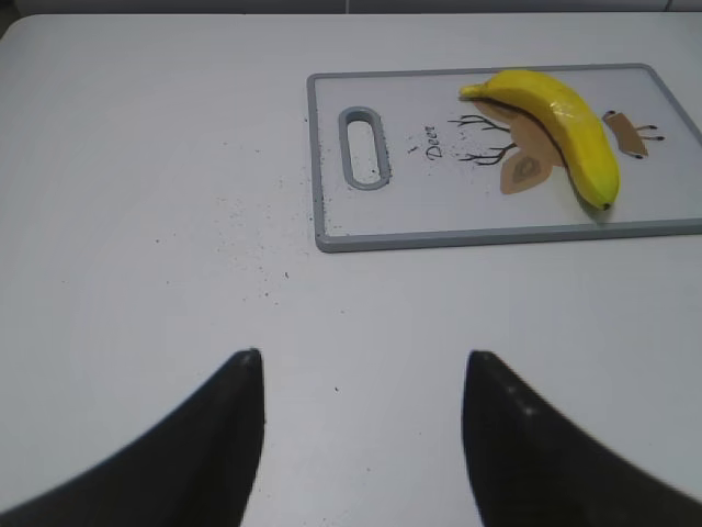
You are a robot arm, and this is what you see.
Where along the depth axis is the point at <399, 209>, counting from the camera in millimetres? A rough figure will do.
Roughly 441 mm.

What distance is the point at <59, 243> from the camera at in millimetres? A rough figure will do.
Roughly 426 mm.

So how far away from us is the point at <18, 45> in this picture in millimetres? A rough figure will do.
Roughly 608 mm.

